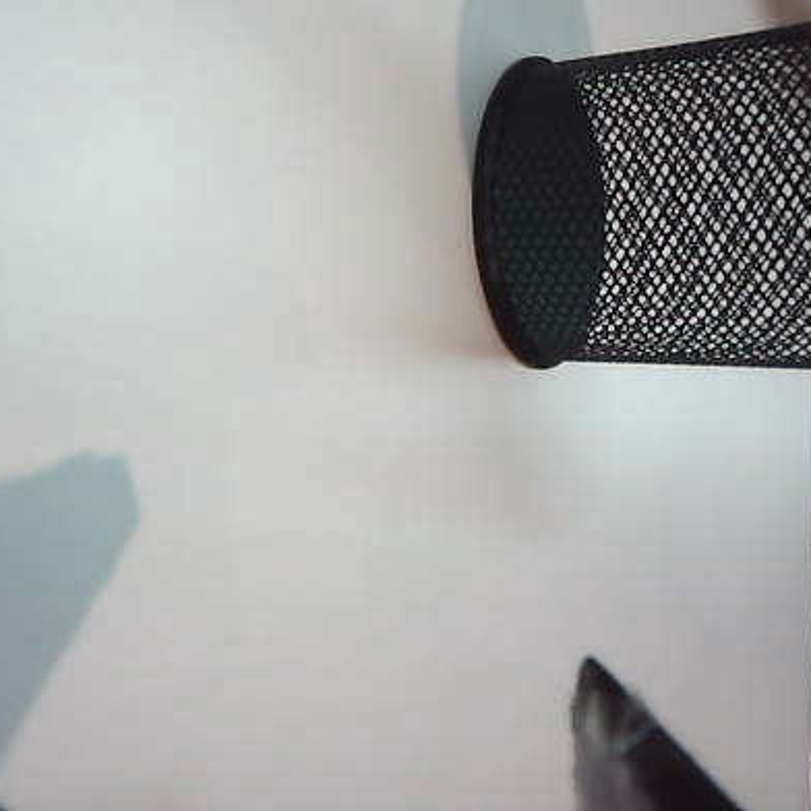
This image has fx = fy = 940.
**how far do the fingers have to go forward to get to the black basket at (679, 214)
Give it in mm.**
148

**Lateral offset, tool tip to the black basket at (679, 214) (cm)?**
right 9.4

